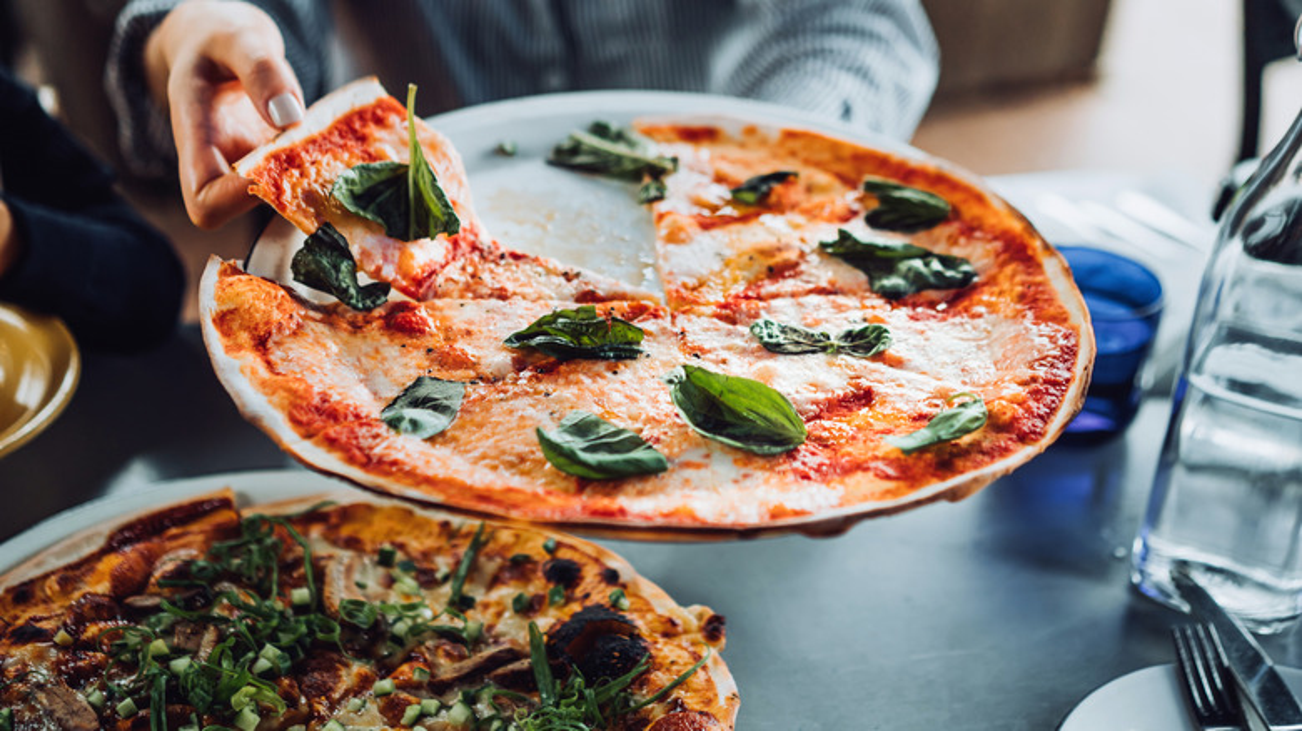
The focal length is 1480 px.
longest side of the pizza at pixel <628, 383>:
29.1cm
closer one (the green basil leaf at pixel <399, 192>, the blue drinking glass at pixel <1114, 337>):
the green basil leaf
the pizza at pixel <628, 383> depth from viewpoint:
47.1cm
